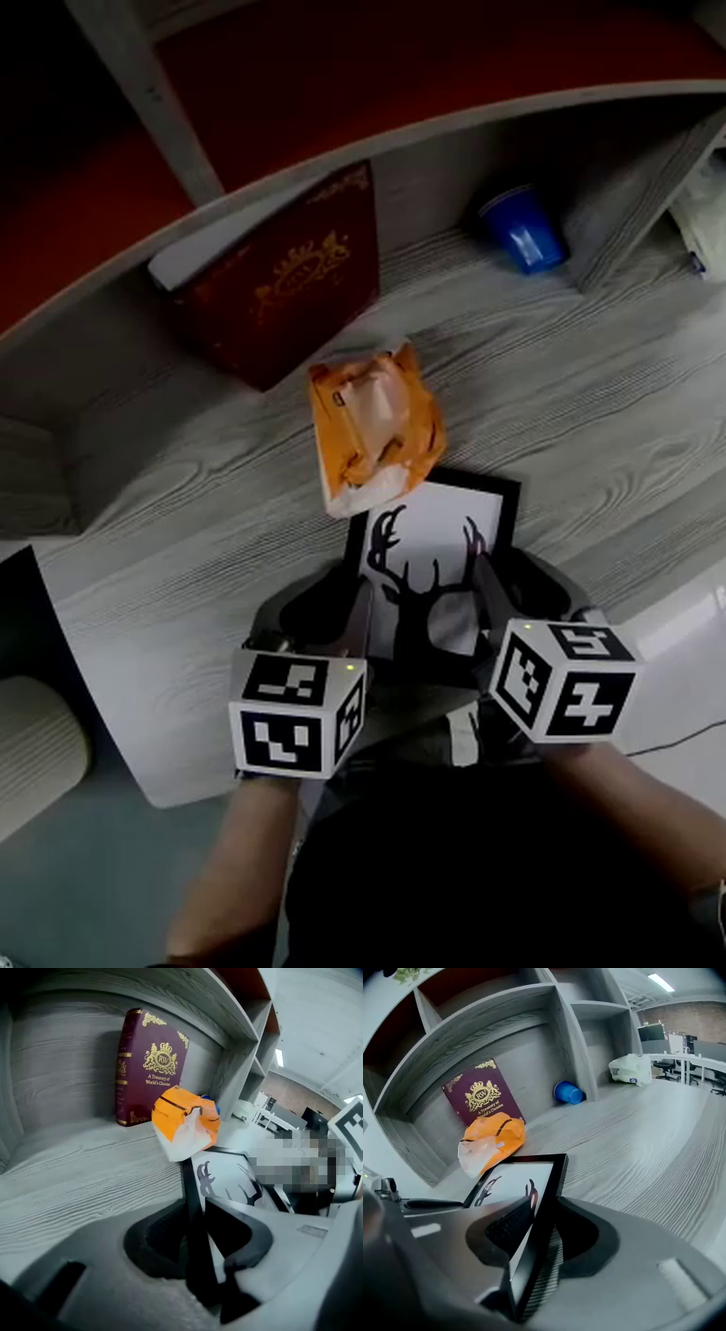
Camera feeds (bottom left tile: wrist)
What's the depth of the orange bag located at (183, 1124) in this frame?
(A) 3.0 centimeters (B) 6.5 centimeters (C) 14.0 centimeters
C

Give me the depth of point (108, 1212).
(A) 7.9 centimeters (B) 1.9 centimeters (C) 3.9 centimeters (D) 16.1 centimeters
A

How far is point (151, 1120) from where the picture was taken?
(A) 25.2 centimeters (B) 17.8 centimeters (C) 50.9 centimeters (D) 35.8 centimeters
A

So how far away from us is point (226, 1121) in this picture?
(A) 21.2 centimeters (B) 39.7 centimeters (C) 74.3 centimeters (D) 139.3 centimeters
B

